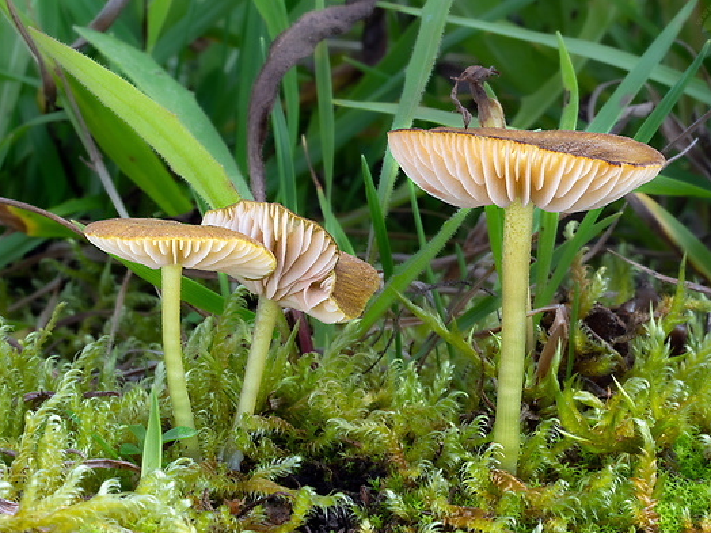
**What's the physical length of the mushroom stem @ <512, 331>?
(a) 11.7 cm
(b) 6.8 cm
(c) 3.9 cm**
(c)

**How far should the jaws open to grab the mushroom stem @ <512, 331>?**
0.4 cm

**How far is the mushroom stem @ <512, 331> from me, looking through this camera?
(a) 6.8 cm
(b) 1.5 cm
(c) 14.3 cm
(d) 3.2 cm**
(c)

